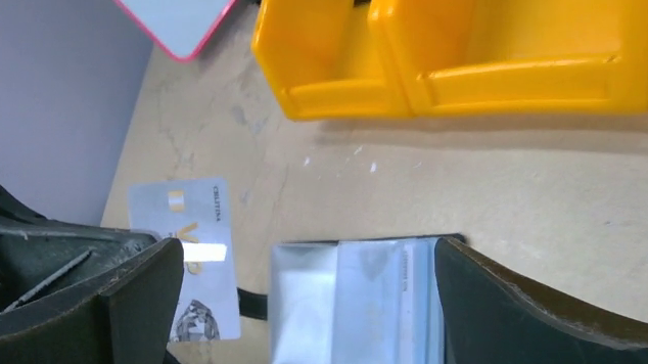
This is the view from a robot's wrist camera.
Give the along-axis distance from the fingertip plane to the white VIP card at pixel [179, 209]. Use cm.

Around 6.0 centimeters

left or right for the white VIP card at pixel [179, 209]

Left

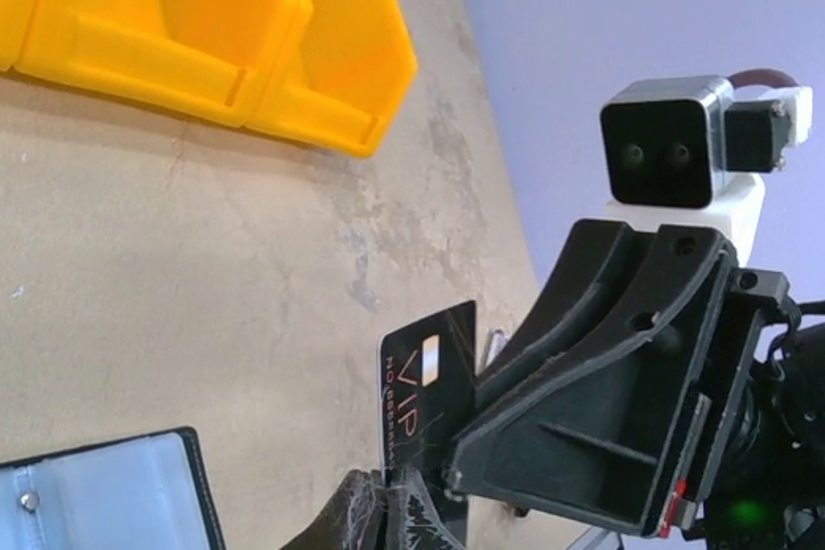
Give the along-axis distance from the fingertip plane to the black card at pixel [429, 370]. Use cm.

Around 2.9 centimeters

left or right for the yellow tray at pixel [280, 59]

Left

